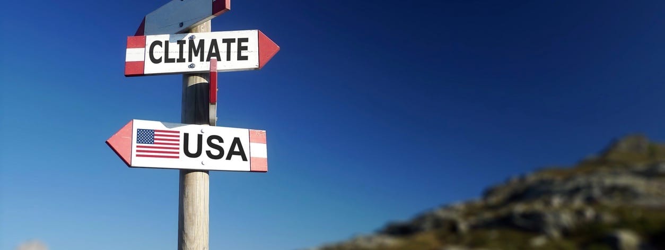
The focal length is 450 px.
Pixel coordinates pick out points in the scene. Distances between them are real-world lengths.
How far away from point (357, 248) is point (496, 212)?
7.85 ft

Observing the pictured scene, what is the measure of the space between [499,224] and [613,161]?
4494 millimetres

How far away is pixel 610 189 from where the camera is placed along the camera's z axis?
403 cm

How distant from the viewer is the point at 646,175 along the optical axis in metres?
3.37

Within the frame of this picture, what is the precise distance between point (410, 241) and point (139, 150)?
18.6 feet

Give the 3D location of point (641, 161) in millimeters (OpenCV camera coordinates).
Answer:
(2353, 278, 3426)

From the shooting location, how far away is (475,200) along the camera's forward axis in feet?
26.7

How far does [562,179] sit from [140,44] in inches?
196

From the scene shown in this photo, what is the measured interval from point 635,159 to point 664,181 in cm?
38

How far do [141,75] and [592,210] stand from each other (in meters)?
6.52

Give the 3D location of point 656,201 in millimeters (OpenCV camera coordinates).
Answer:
(2216, 525, 3078)

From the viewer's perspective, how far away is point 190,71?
2.14 m

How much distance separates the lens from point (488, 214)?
7.52 m

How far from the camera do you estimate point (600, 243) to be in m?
5.85

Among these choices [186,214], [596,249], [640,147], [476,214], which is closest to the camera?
[186,214]

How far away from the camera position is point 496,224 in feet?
25.1

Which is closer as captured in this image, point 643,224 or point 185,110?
point 185,110

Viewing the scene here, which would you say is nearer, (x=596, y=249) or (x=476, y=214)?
(x=596, y=249)

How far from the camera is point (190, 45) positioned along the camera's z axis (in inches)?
85.7

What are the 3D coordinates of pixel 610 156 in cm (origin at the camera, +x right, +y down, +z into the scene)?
(221, 25, 358)

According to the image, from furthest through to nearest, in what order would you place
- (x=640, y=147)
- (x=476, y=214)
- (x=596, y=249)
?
(x=476, y=214) → (x=596, y=249) → (x=640, y=147)

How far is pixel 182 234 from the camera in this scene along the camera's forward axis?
1984 mm

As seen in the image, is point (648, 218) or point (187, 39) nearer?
point (187, 39)
